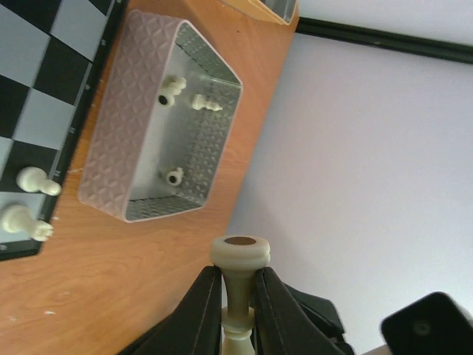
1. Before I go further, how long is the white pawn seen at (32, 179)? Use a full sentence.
The longest side of the white pawn seen at (32, 179) is approximately 2.4 centimetres.
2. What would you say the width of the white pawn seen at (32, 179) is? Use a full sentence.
The estimated width of the white pawn seen at (32, 179) is 1.4 centimetres.
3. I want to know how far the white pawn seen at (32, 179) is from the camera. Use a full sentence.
Seen from the camera, the white pawn seen at (32, 179) lies at a depth of 17.5 centimetres.
